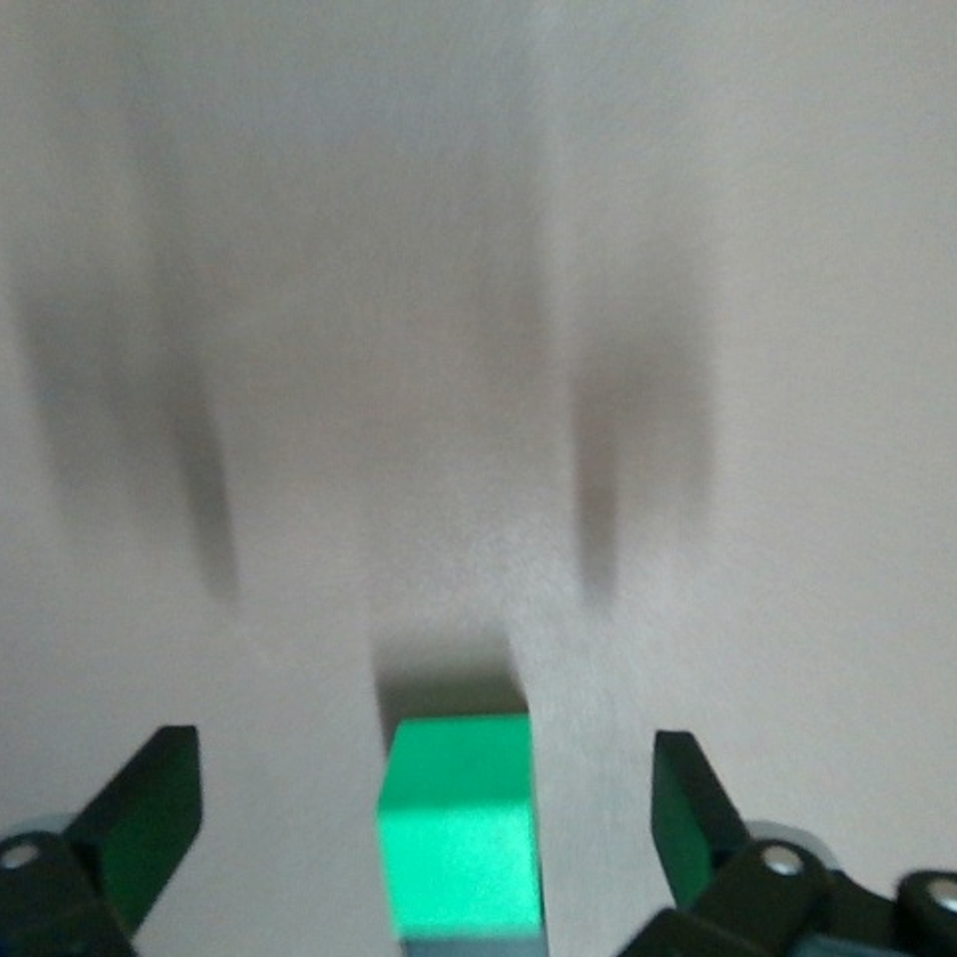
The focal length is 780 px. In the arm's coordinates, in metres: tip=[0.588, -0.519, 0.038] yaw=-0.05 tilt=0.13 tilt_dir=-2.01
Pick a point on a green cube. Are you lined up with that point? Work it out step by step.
Green cube: at (461, 828)
Spot straight below the gripper: (446, 685)
Gap right in the picture: about 0.007 m
Gap up in the picture: about -0.011 m
Picture right, in the arm's axes = (cos(yaw), sin(yaw)) = (cos(-0.05), sin(-0.05)) = (0.999, -0.050)
Picture up, in the arm's axes = (-sin(yaw), cos(yaw)) = (0.050, 0.999)
Move = gap right * picture right + gap up * picture up = 0.007 * (0.999, -0.050) + (-0.011) * (0.050, 0.999) = (0.006, -0.011) m
Goal = tip + move = (0.588, -0.519) + (0.006, -0.011) = (0.594, -0.530) m
Length of the move = sqrt(0.006^2 + (-0.011)^2) = 0.013 m
Lined up (within 0.02 m)? 0.013 < 0.02, so yes
